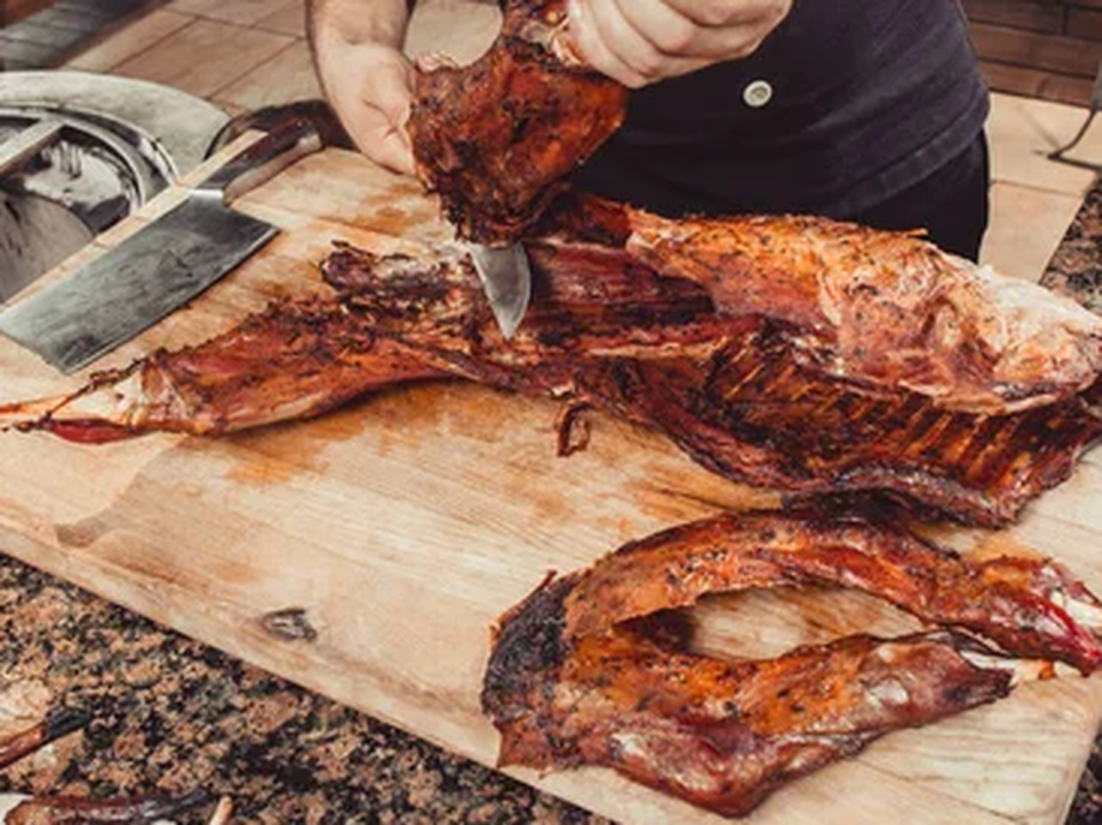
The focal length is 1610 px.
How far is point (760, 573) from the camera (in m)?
0.876
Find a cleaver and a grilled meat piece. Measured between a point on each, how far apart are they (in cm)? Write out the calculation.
Cleaver: pixel (161, 257), depth ~ 121.6 cm
Grilled meat piece: pixel (651, 374), depth ~ 102.8 cm
Offset in the image plane ~ 37.1 cm
Depth offset = 121.6 - 102.8 = 18.8 cm
Distance = sqrt(offset in the image plane**2 + depth offset**2) = sqrt(37.1**2 + 18.8**2) = 41.6 cm
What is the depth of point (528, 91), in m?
0.839
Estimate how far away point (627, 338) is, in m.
1.020
